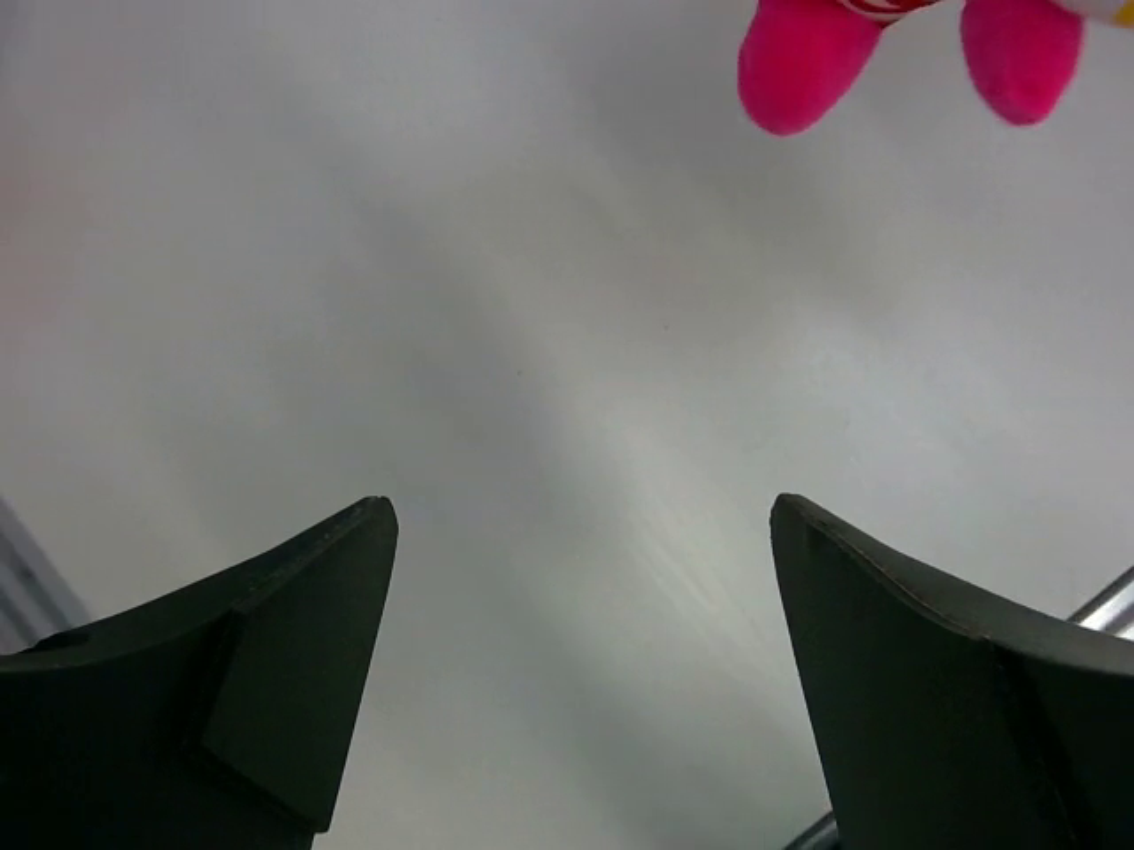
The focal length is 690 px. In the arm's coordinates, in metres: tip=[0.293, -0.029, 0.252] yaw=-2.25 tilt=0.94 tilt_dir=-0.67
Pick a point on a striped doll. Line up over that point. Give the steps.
Striped doll: at (789, 87)
Spot straight below the gripper: (594, 491)
Error right in the picture ≈ 0.063 m
Error up in the picture ≈ 0.126 m
Picture right, in the arm's axes = (cos(yaw), sin(yaw)) = (cos(-2.25), sin(-2.25)) = (-0.628, -0.778)
Picture up, in the arm's axes = (-sin(yaw), cos(yaw)) = (0.778, -0.628)
Move = error right × picture right + error up × picture up = 0.063 × (-0.628, -0.778) + 0.126 × (0.778, -0.628) = (0.058, -0.128) m
New position = tip + move = (0.293, -0.029) + (0.058, -0.128) = (0.351, -0.157) m
Length of the move = √(0.058² + (-0.128)²) = 0.141 m
Lined up already (within 0.02 m)? 0.141 ≥ 0.02, so no
